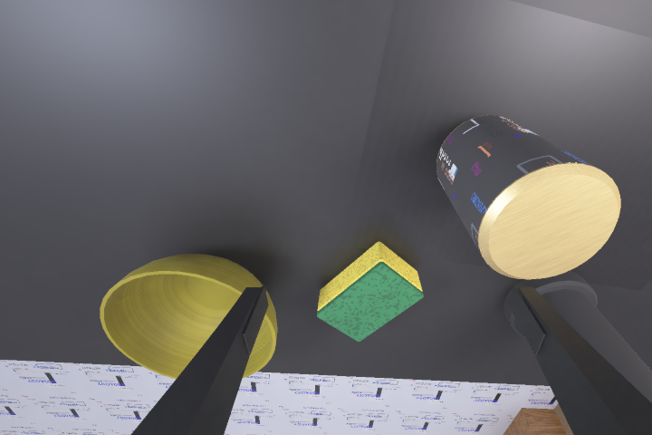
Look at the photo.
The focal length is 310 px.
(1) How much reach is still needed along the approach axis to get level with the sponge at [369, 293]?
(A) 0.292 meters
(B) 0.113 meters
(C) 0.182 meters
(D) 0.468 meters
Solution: B
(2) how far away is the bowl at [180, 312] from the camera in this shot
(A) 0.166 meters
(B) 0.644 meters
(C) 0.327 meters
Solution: C
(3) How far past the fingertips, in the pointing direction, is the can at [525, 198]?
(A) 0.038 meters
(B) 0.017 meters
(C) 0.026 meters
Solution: A
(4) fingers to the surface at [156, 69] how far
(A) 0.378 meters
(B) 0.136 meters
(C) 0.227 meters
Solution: C
